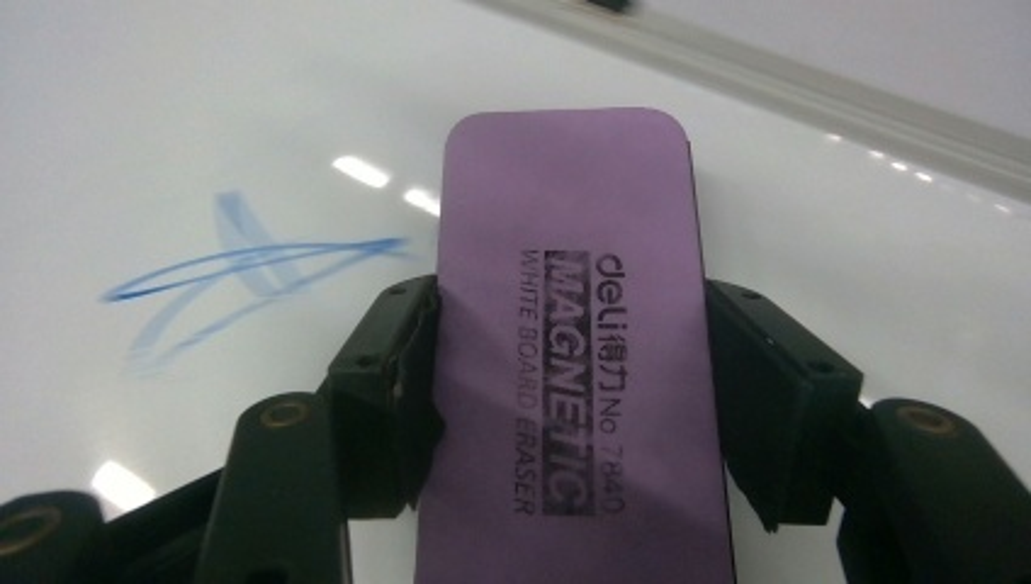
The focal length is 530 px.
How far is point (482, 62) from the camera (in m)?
0.151
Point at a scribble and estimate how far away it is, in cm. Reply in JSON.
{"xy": [256, 261], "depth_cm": 13.4}
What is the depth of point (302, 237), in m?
0.136
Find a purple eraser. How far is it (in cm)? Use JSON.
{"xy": [575, 495], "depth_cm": 7.9}
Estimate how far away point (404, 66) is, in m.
0.151
